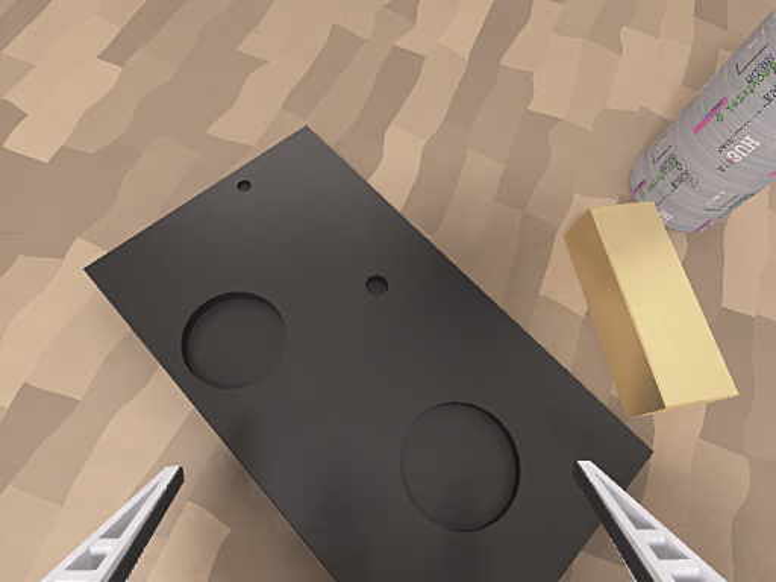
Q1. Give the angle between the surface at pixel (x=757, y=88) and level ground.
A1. ~90 deg

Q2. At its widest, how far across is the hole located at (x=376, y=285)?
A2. ~1 centimetre

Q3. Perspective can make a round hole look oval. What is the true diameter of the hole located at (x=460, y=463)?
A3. ~5 centimetres

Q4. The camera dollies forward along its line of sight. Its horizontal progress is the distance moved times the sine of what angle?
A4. ~24 deg

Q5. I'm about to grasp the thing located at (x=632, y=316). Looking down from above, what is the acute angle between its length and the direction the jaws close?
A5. ~81 deg

